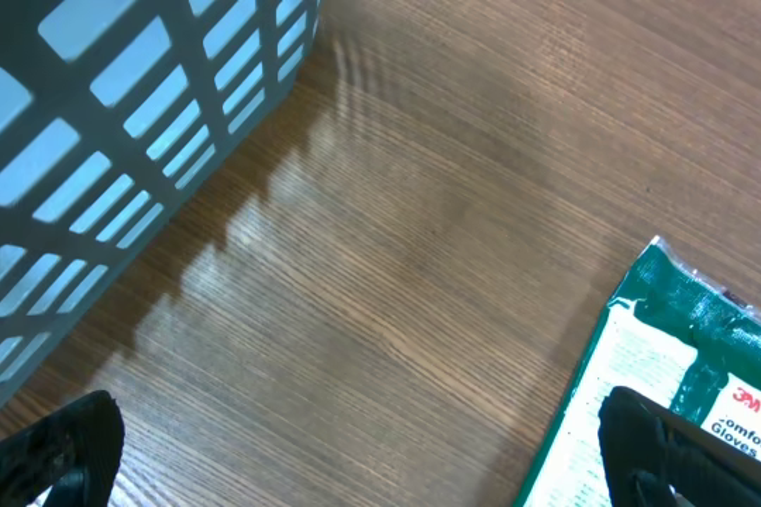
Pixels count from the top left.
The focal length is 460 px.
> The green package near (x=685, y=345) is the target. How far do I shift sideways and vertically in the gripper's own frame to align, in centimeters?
It's 18.3 cm to the right and 8.7 cm down in the gripper's frame.
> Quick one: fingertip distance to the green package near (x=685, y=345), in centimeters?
24.5 cm, roughly.
